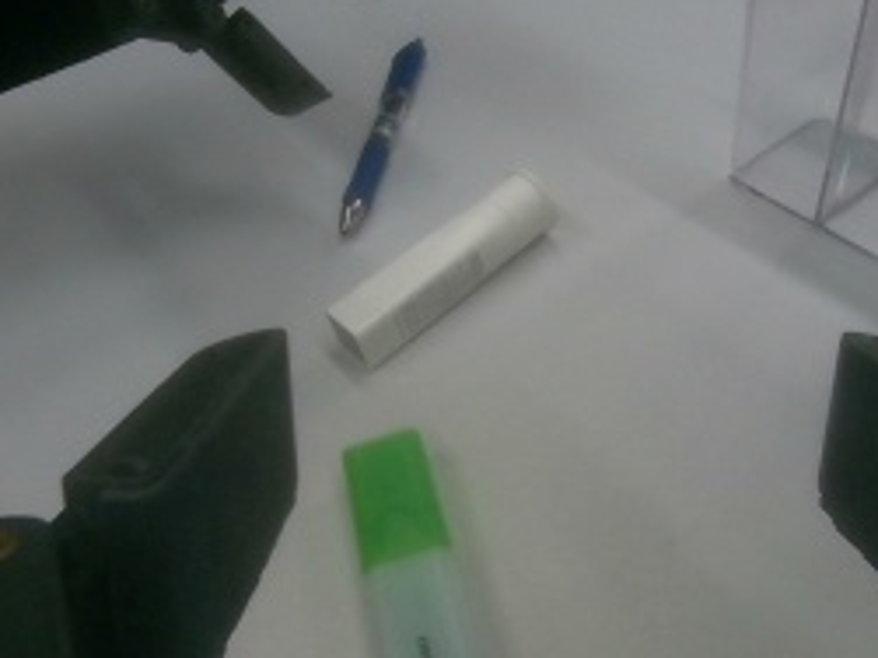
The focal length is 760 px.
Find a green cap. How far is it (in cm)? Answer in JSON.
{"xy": [390, 477], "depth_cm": 21.1}
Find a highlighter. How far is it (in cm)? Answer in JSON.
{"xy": [432, 645], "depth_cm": 17.8}
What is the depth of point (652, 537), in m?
0.206
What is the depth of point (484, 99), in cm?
36.1
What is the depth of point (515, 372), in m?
0.249
